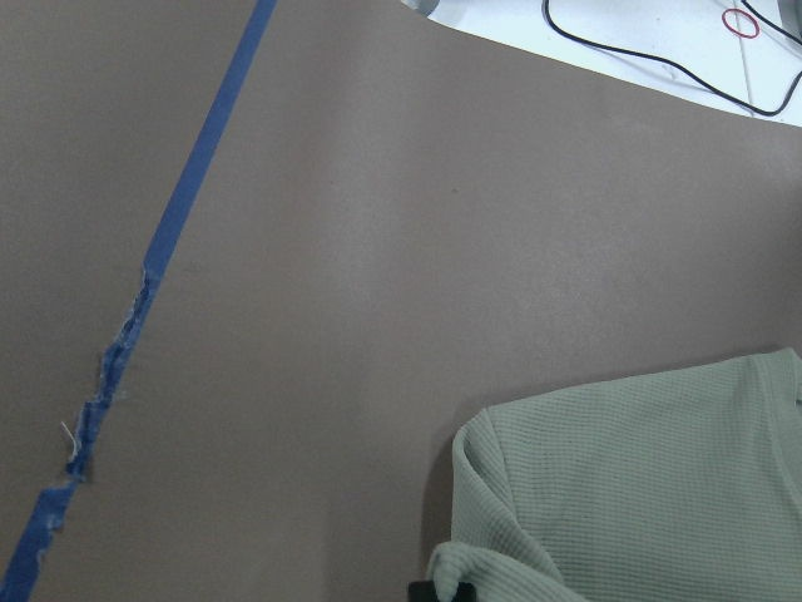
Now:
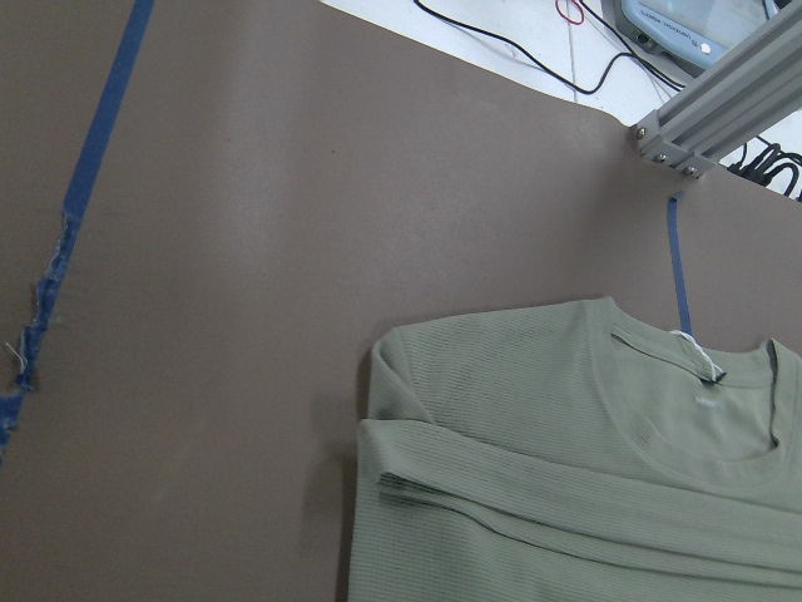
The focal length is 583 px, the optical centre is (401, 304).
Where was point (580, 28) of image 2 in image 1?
[755, 41]
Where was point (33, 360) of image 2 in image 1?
[89, 444]
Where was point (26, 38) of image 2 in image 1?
[125, 84]
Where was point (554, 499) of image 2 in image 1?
out of view
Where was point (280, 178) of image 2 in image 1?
[389, 224]
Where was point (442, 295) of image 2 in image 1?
[595, 367]
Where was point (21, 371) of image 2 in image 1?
[73, 458]
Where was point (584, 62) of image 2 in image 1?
[762, 79]
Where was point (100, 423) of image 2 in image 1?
[158, 526]
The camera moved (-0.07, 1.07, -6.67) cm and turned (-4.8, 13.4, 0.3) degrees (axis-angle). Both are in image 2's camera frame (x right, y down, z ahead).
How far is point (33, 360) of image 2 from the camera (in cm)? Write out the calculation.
Match in image 1: (89, 444)
Lens distortion: small
Without the rotation = (89, 444) rotated by (4.8, -13.4, -0.3) degrees = (-106, 415)
Disparity in x = -106 − 33 = -139 px
Pixels from centre = -106 − 401 = -507 px
Depth = (focal length × move right − pixels from centre × move ahead) / disparity = (583 × (-0.07) − (-507) × (-6.67)) / (-139) = (-40.81 − 3381.69) / (-139) = -3422.5 / (-139) = 24.6 cm
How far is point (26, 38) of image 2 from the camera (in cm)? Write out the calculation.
Match in image 1: (125, 84)
Lens distortion: small
Without the rotation = (125, 84) rotated by (4.8, -13.4, -0.3) degrees = (-85, -14)
Disparity in x = -85 − 26 = -111 px
Pixels from centre = -85 − 401 = -486 px
Depth = (focal length × move right − pixels from centre × move ahead) / disparity = (583 × (-0.07) − (-486) × (-6.67)) / (-111) = (-40.81 − 3241.62) / (-111) = -3282.43 / (-111) = 29.6 cm
